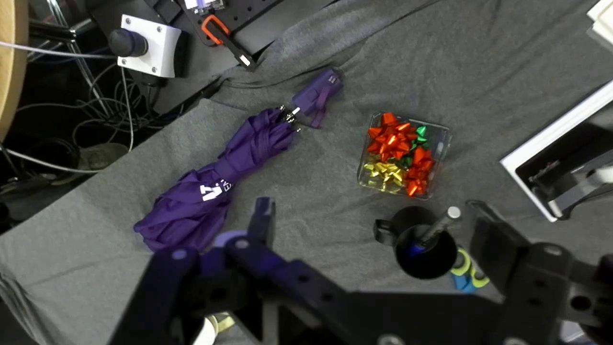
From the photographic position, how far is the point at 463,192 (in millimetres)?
557

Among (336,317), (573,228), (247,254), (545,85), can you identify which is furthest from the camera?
(573,228)

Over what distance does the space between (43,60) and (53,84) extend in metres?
0.09

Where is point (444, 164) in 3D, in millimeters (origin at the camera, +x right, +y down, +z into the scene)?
(214, -15, 551)

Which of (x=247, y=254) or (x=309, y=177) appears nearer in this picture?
(x=247, y=254)

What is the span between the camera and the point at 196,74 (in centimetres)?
56.0

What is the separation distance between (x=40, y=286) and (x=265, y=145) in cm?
56.9

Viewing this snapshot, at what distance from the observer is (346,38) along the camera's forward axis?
51.8 centimetres

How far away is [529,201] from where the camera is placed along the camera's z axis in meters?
0.55

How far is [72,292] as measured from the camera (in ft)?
2.28

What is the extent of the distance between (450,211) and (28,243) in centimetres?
75.4

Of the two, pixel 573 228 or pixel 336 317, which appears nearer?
pixel 336 317

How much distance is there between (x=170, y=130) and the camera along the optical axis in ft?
1.93

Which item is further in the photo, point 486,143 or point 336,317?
point 486,143

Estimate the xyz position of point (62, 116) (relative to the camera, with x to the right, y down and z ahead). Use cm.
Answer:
(-97.4, -22.9, 139.8)

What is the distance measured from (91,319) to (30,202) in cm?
30.0

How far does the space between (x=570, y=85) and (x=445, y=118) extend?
0.575 ft

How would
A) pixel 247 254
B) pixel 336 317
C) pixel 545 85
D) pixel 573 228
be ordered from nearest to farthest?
1. pixel 336 317
2. pixel 247 254
3. pixel 545 85
4. pixel 573 228

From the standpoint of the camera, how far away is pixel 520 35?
496 mm

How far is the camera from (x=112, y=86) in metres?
1.32

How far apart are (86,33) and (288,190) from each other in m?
1.16

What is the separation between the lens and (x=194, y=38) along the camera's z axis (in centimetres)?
54.8

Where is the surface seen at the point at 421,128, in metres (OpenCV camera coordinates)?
(0.149, -0.061, 0.462)
